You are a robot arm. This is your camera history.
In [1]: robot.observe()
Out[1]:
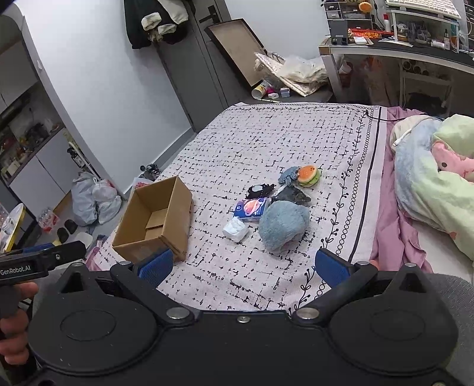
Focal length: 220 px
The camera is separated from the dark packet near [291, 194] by 0.470 meters.
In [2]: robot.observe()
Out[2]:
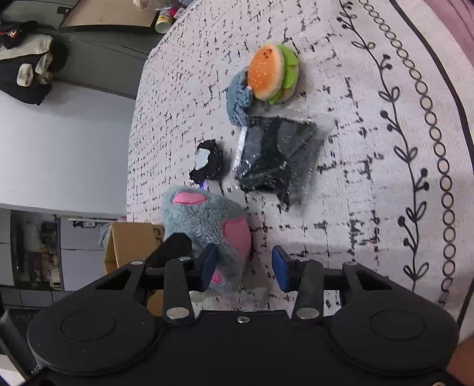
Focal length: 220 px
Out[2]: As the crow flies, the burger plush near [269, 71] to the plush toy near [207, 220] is 0.127 meters.
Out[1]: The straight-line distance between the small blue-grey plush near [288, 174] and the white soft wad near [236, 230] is 0.177 meters.
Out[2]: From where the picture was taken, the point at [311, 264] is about 0.092 meters away.
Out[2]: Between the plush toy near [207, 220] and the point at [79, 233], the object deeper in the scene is the point at [79, 233].
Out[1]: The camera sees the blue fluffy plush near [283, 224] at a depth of 0.364 meters.
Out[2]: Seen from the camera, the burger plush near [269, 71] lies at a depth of 0.154 meters.
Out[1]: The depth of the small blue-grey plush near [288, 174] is 0.503 meters.
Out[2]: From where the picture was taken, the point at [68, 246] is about 1.860 meters away.
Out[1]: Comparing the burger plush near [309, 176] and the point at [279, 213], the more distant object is the burger plush near [309, 176].
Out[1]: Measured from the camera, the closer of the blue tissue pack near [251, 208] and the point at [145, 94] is the blue tissue pack near [251, 208].
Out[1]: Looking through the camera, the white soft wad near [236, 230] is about 0.443 meters away.
